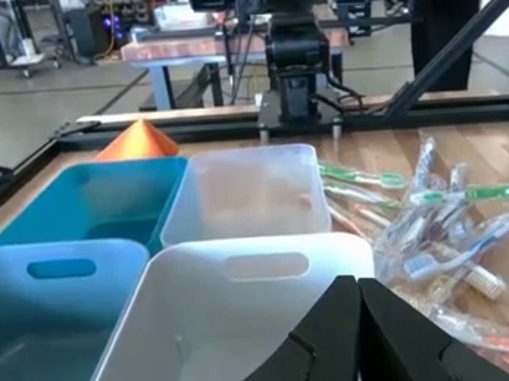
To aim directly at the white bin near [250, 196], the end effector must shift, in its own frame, down.
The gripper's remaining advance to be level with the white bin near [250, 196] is 407 millimetres.
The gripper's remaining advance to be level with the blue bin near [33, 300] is 201 millimetres.
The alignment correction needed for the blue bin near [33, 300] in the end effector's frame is 211 millimetres to the left and 110 millimetres down.
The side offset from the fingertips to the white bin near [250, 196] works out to 82 millimetres to the left.
